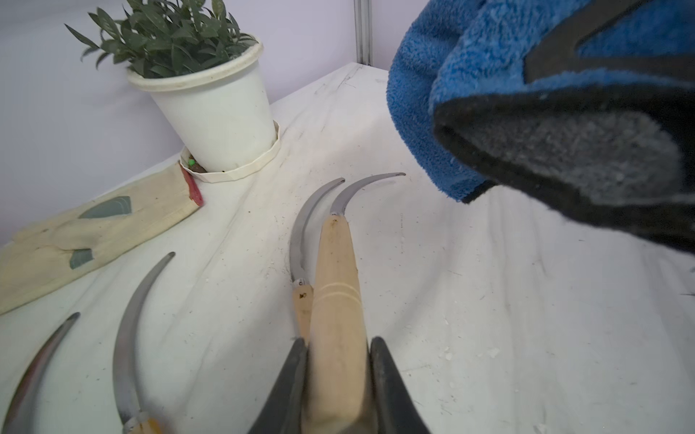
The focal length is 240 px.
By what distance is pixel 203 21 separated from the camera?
0.279 meters

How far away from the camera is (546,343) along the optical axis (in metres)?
0.197

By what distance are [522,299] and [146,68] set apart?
1.462 ft

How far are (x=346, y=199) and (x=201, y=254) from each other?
186 millimetres

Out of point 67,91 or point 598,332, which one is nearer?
point 598,332

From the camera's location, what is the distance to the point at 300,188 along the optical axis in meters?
0.347

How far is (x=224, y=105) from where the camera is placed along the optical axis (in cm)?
30.2

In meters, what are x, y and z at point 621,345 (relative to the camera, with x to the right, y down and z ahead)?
(0.219, 0.097, 0.191)

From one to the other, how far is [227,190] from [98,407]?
0.244 meters

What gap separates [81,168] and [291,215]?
352mm

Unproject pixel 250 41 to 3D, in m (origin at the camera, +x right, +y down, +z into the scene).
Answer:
(-0.119, -0.210, 0.318)

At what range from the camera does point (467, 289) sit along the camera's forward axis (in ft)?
0.761

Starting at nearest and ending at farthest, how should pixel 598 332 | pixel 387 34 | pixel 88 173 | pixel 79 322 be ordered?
pixel 598 332 < pixel 79 322 < pixel 88 173 < pixel 387 34

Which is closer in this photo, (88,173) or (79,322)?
(79,322)

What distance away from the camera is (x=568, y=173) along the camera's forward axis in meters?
0.077

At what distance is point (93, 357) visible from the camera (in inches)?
8.97

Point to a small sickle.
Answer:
[334,270]

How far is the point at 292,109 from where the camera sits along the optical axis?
1.648 ft
